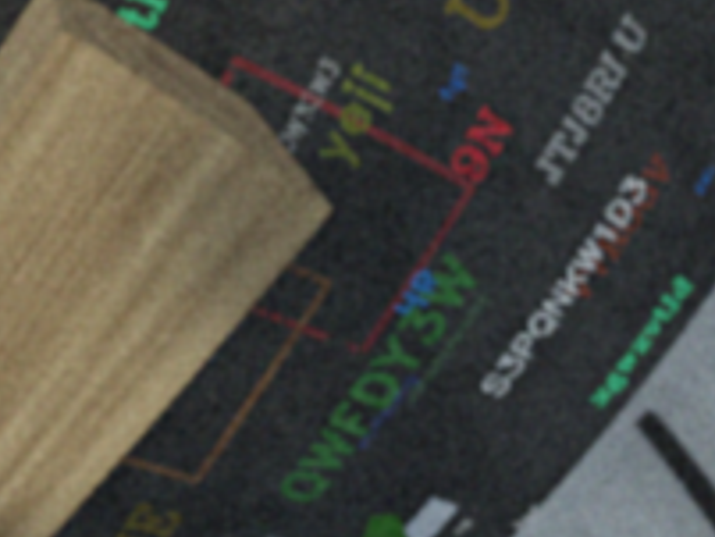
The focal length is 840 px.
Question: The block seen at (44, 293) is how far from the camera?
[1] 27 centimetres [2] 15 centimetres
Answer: [2] 15 centimetres

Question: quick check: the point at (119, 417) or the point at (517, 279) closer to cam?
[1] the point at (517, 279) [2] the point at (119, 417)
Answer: [2] the point at (119, 417)

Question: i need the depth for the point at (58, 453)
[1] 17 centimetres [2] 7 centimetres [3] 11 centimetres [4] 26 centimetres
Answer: [1] 17 centimetres

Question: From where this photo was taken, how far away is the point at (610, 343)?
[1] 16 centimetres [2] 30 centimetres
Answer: [2] 30 centimetres

